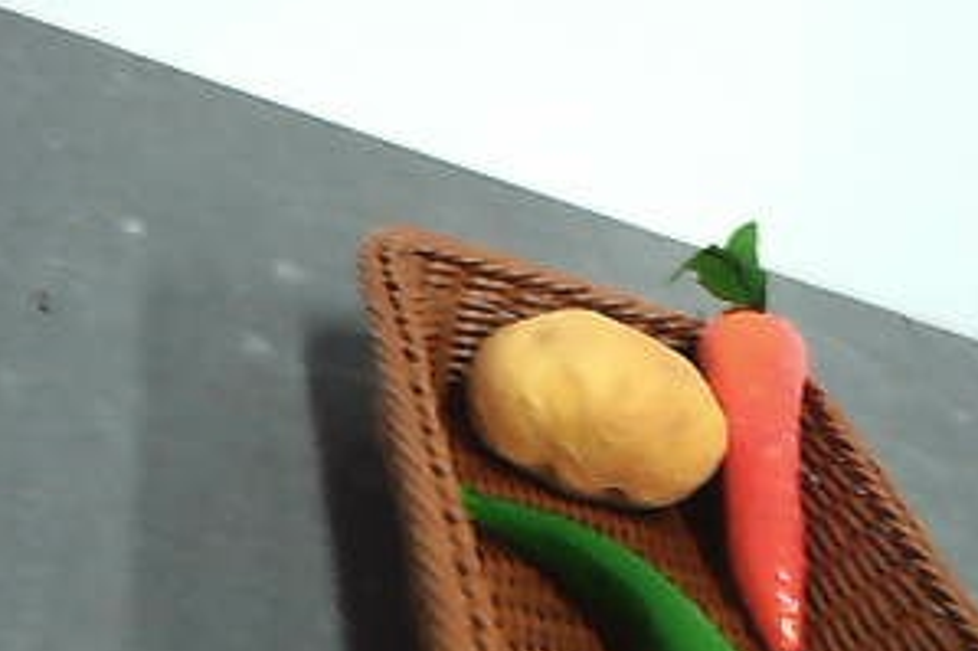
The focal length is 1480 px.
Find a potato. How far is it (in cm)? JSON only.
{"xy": [596, 404], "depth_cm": 48.6}
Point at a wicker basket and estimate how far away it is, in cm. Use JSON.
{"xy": [420, 508], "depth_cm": 37.9}
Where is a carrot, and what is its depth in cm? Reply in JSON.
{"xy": [757, 472], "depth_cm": 50.8}
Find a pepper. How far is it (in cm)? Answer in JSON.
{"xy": [652, 649], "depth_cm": 42.4}
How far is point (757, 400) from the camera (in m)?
0.523
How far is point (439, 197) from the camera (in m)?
0.742
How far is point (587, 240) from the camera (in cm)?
78.5
